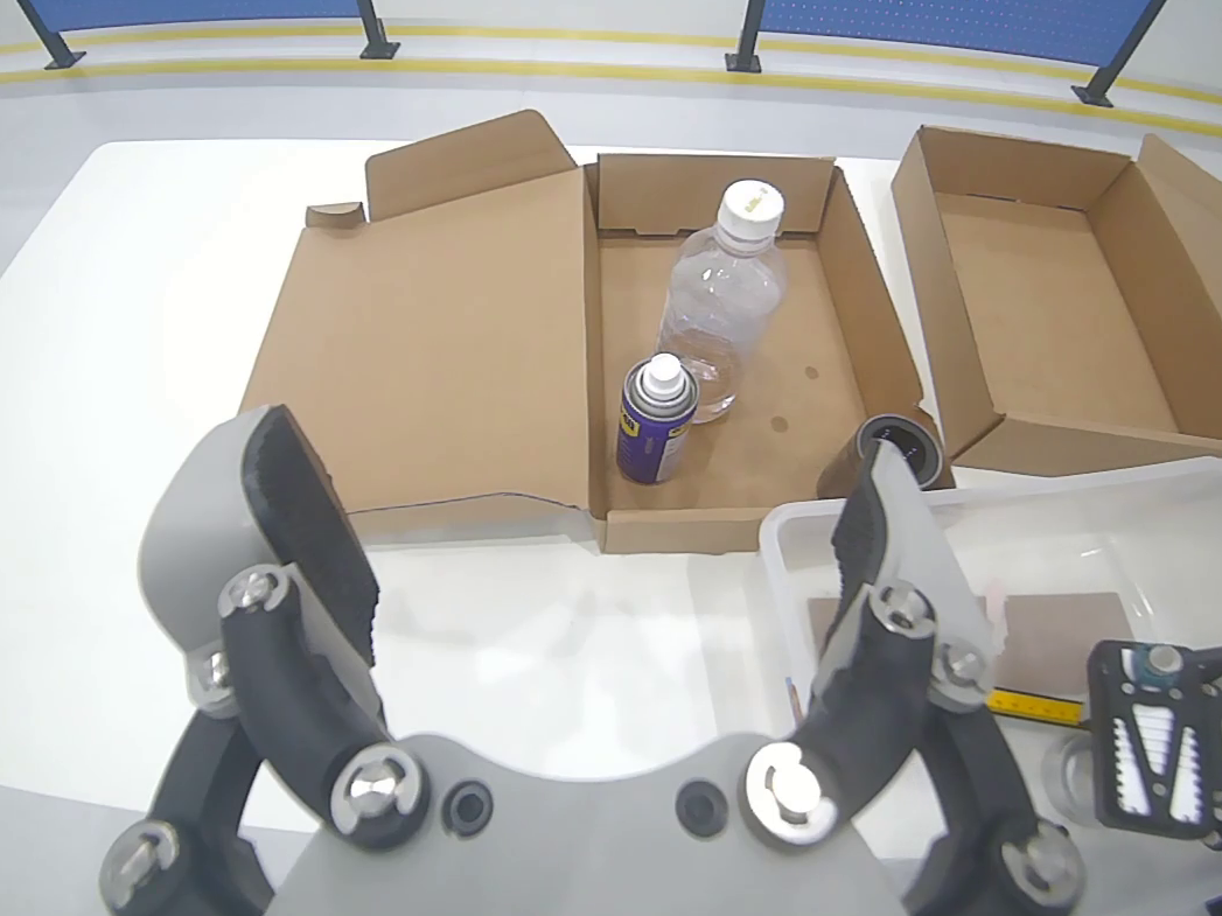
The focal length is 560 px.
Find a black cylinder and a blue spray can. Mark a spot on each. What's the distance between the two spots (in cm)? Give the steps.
Black cylinder: at (916, 442), depth ≈ 33.6 cm
Blue spray can: at (654, 413), depth ≈ 31.6 cm
Difference in the image plane ≈ 16.3 cm
Depth difference = 33.6 - 31.6 = 2.0 cm
Distance = √(difference in the image plane² + depth difference²) = √(16.3² + 2.0²) = 16.4 cm
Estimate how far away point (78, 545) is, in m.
0.37
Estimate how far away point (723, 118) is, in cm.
201.7
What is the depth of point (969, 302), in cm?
48.1
